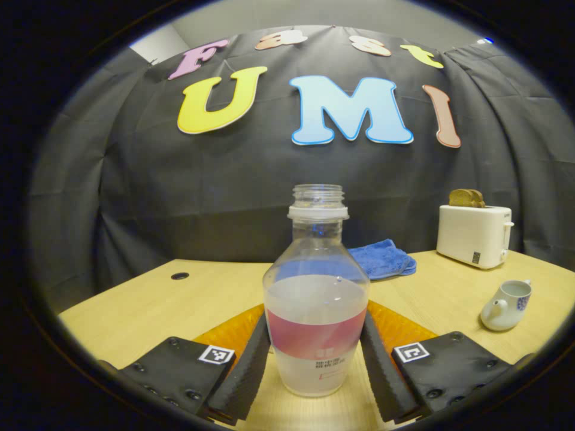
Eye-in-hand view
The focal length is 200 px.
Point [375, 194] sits 50.7 centimetres from the camera.
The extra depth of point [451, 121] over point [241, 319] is 32.3 centimetres.
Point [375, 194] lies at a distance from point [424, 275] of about 29.2 centimetres.
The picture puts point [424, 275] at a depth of 35.4 centimetres.
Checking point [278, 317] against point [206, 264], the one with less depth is point [278, 317].
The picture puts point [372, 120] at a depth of 47.1 centimetres.
